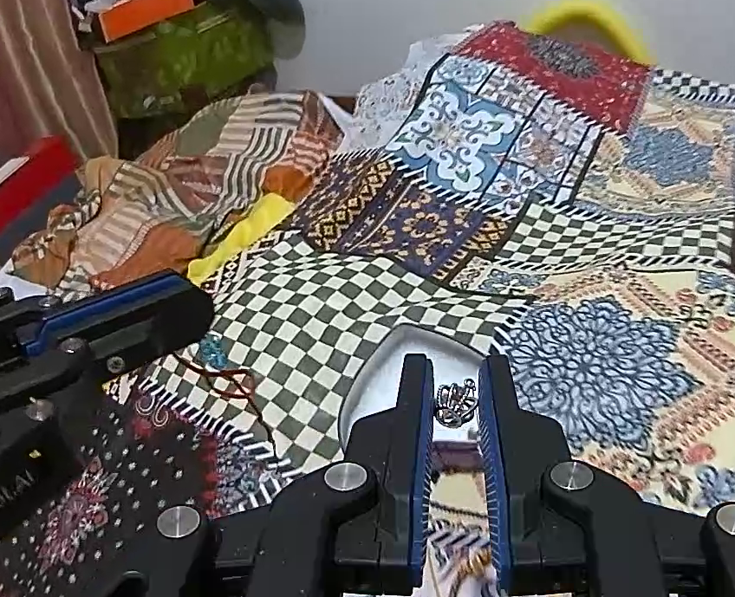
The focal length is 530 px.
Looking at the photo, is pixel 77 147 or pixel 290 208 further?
pixel 77 147

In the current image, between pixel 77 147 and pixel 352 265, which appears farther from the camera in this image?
pixel 77 147

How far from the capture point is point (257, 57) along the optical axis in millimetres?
1653

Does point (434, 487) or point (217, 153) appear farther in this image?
point (217, 153)

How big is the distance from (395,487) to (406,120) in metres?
0.534

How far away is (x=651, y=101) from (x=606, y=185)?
217mm

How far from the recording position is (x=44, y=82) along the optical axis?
1461mm

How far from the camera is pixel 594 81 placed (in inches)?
24.86

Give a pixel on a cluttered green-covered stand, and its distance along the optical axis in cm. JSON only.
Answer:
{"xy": [186, 59], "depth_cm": 141.3}

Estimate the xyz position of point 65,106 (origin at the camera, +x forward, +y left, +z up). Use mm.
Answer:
(1539, 1059, 611)

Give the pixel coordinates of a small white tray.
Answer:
[390, 353]

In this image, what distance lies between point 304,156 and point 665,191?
26.76 inches

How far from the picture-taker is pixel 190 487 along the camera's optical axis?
12.47 inches

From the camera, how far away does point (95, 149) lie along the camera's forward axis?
1673mm

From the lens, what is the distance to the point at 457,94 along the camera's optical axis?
573 mm

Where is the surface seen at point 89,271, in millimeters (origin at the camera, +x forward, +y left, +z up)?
(782, 450, 32)

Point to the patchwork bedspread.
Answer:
(637,223)

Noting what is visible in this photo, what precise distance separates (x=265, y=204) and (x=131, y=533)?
0.435 metres

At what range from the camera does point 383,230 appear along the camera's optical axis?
0.506 metres

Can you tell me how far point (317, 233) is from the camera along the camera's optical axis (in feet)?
1.631
